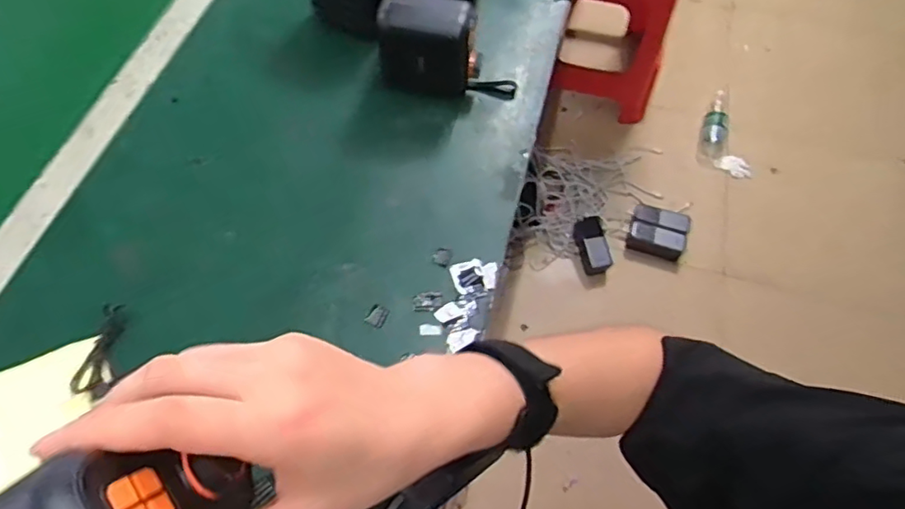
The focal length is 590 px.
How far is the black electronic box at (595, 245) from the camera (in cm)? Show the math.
Edge pixels: (584, 217), (600, 274)
Real span ≈ 14.1 cm
Span in the image = √((600 - 584)² + (274 - 217)²) = 59 px
Depth = focal length · real span / span in the image = 590 · 14.1 / 59 = 141.0 cm
